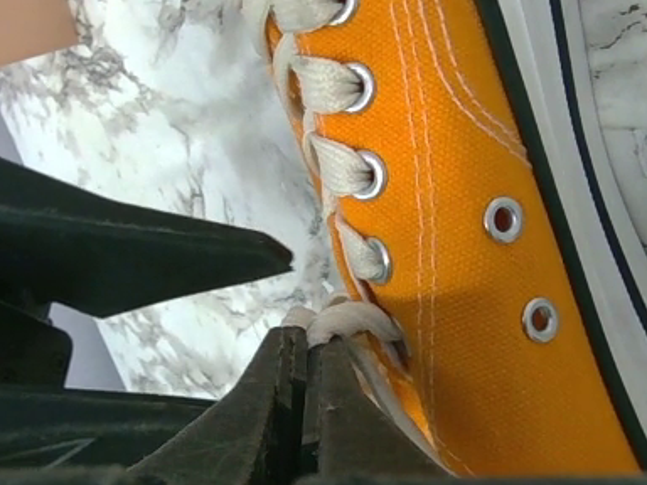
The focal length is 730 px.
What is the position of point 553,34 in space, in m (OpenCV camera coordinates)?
(0.045, -0.041, 0.142)

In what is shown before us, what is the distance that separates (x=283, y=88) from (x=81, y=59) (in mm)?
301

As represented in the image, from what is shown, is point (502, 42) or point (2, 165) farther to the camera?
point (2, 165)

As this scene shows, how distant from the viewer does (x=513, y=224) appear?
133 millimetres

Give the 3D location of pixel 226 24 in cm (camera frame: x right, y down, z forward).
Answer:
(-3.5, -8.0, 27.0)

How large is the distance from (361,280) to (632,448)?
6.3cm

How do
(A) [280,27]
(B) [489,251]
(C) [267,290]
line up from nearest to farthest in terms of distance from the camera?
(B) [489,251] < (A) [280,27] < (C) [267,290]

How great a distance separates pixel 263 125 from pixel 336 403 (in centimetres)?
19.2

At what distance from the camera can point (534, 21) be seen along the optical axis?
0.14m

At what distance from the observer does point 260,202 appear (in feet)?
1.01

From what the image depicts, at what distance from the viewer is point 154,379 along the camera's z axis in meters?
0.61

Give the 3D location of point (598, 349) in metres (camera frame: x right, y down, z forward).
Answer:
(0.054, 0.021, 0.142)

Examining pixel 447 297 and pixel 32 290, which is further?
pixel 32 290

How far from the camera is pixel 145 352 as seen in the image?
596 millimetres

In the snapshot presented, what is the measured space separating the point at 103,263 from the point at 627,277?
11.9 centimetres

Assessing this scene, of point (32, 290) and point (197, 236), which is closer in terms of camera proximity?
point (197, 236)

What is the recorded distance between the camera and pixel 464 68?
0.427ft

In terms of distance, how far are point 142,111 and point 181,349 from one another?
189mm

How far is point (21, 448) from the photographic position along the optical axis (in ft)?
0.47

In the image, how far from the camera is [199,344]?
1.534ft

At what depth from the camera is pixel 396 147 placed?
0.14 m

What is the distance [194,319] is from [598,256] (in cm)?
33.8

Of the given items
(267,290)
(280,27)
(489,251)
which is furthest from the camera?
(267,290)
